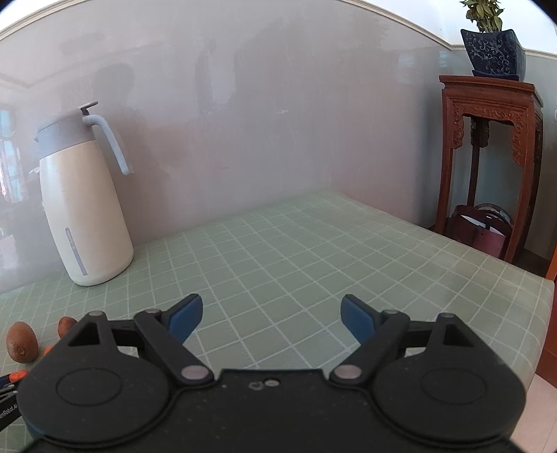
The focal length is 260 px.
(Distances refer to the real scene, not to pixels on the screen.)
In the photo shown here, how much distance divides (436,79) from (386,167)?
0.480 meters

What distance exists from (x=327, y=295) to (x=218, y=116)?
375 mm

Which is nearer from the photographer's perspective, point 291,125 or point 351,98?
point 291,125

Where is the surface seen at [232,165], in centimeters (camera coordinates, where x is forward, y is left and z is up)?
(49.1, 8.0, 13.9)

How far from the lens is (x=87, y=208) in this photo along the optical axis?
0.289m

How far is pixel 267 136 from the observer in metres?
0.503

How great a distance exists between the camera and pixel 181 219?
1.571ft

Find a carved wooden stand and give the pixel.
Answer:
(527, 126)

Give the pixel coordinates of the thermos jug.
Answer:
(84, 209)

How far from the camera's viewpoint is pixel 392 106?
63.1cm

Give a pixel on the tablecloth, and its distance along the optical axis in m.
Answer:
(313, 251), 0.358 m

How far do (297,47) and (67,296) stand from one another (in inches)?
25.47

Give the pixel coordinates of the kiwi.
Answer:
(22,340)

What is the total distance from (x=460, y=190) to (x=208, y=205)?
3.329ft

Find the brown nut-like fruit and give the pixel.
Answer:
(66, 326)

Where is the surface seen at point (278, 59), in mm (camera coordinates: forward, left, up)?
(452, -11, 370)

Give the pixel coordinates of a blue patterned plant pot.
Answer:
[493,52]

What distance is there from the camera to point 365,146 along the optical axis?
629mm

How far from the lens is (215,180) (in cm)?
48.6

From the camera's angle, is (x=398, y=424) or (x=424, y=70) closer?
(x=398, y=424)

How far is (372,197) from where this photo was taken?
0.698 meters

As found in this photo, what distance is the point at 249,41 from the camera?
41.2 cm

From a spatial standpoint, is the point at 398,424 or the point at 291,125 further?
the point at 291,125
